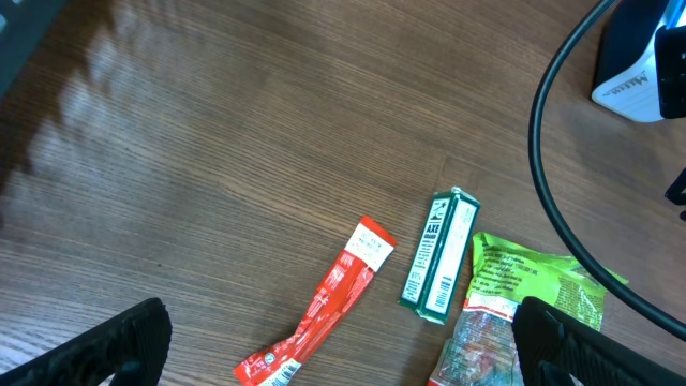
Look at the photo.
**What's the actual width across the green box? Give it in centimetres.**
About 3.4cm

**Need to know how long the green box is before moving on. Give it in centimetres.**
About 9.6cm

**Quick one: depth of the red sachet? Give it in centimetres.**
About 23.6cm

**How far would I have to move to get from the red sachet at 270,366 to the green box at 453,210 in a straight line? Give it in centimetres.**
About 17.0cm

